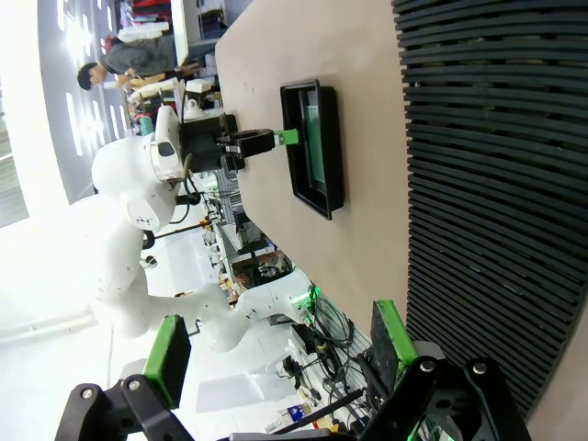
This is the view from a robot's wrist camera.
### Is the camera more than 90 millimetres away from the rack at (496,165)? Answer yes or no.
Yes.

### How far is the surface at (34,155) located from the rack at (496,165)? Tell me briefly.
About 4359 millimetres.

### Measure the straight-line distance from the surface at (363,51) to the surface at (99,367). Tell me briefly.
Somewhere around 3968 millimetres.

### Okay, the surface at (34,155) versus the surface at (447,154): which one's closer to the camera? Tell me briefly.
The surface at (447,154) sits closer.

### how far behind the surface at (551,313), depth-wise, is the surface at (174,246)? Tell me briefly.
2697 millimetres more distance.

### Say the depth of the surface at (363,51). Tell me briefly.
Around 328 millimetres.

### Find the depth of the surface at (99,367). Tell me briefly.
I'd estimate 3060 millimetres.

